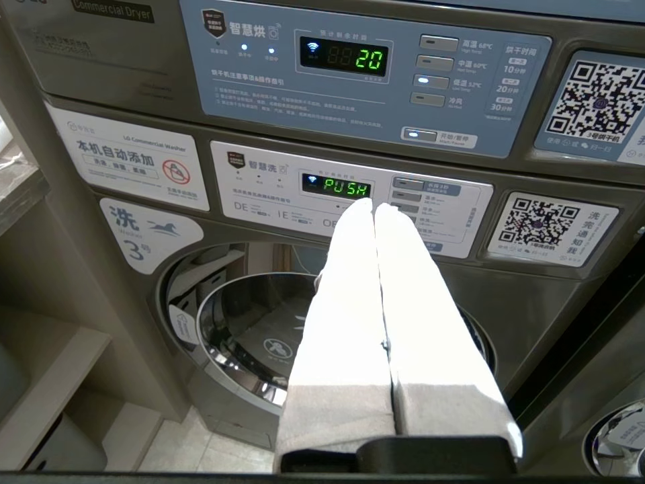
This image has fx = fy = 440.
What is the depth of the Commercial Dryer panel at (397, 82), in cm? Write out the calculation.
Real span ≈ 27.4 cm
Edges: (192, 60), (530, 97)
Apparent span = √((530 − 192)² + (97 − 60)²) = 340 px
Distance from the camera = focal length × real span ÷ apparent span = 440 × 27.4 ÷ 340 = 35.5 cm
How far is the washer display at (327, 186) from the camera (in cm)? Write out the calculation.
Real span ≈ 6.9 cm
Edges: (302, 182), (370, 193)
Apparent span = √((370 − 302)² + (193 − 182)²) = 69 px
Distance from the camera = focal length × real span ÷ apparent span = 440 × 6.9 ÷ 69 = 44.0 cm
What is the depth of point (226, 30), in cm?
34.4
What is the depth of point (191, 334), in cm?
75.2
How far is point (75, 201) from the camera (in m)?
0.604
